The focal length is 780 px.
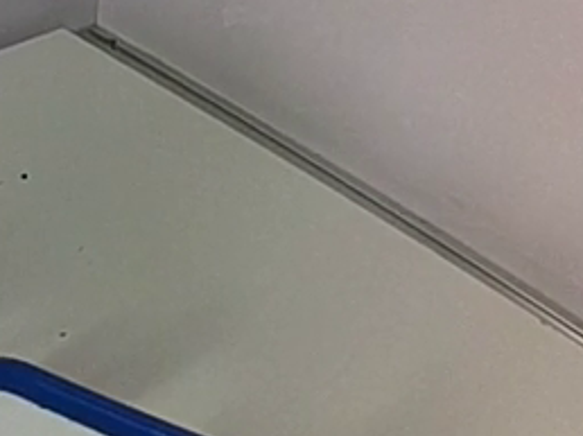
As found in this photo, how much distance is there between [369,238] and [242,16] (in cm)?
20.6

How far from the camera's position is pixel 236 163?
21.83 inches

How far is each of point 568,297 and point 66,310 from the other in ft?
1.082

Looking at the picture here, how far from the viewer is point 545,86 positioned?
0.466m

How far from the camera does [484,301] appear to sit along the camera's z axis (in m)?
0.494

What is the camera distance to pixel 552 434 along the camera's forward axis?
0.422 meters

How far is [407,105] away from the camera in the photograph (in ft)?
1.755

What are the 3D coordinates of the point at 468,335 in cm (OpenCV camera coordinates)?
(11.0, 7.2, 46.8)

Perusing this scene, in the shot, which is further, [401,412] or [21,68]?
[21,68]

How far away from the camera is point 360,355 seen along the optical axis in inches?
17.30

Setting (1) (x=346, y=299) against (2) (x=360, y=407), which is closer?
(2) (x=360, y=407)

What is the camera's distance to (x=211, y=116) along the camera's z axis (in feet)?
1.938

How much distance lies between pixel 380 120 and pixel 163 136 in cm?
15.8

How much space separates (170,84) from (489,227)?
28.6 centimetres

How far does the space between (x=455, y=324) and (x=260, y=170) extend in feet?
0.583

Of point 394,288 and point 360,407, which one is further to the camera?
point 394,288

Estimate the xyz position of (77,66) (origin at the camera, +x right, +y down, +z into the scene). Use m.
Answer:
(-0.176, -0.126, 0.619)

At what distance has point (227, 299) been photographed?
1.485 feet

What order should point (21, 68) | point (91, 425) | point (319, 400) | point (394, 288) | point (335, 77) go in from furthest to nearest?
point (21, 68) > point (335, 77) > point (394, 288) > point (319, 400) > point (91, 425)

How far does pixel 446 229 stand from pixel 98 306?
259mm

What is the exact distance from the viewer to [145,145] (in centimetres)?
55.2

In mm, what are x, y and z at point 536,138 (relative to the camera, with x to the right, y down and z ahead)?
(159, -49, 485)

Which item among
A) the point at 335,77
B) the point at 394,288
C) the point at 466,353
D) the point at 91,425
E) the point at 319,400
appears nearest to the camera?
the point at 91,425
